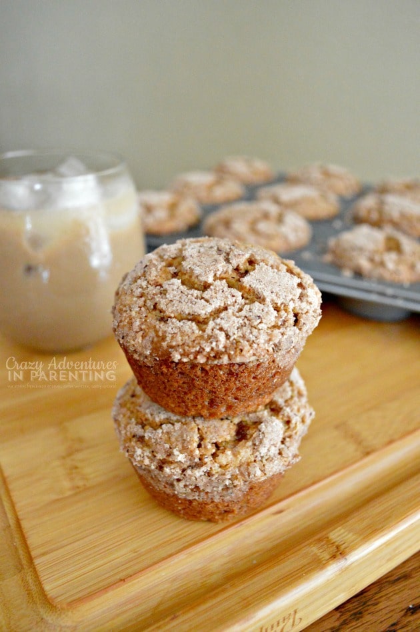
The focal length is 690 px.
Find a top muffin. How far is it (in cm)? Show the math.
Pixel: (215, 303)
Opposite edges: (115, 307), (319, 301)
Size in the image = sqrt((319 - 115)^2 + (307 - 301)^2) = 204 px
Physical size: about 7.3 cm
Distance = focal length * physical size / size in the image = 690 * 7.3 / 204 = 24.7 cm
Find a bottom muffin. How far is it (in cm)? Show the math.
Pixel: (213, 451)
Opposite edges: (127, 455), (299, 445)
Size in the image = sqrt((299 - 127)^2 + (455 - 445)^2) = 172 px
Physical size: about 6.6 cm
Distance = focal length * physical size / size in the image = 690 * 6.6 / 172 = 26.5 cm
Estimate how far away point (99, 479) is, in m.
0.299
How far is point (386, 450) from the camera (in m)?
0.311
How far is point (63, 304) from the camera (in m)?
0.347
